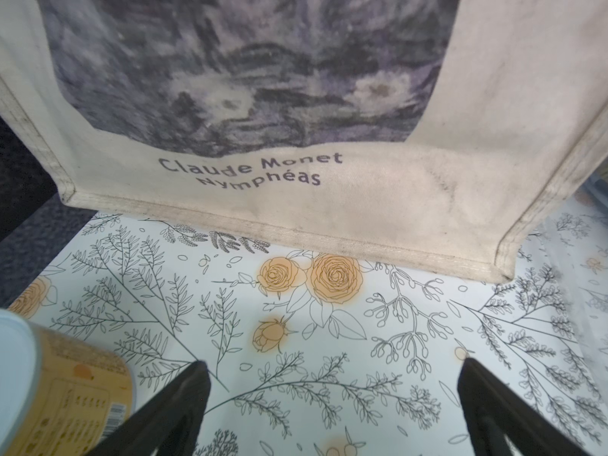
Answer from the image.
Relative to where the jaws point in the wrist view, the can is 0.5 cm down.
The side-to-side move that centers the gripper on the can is 10.5 cm left.
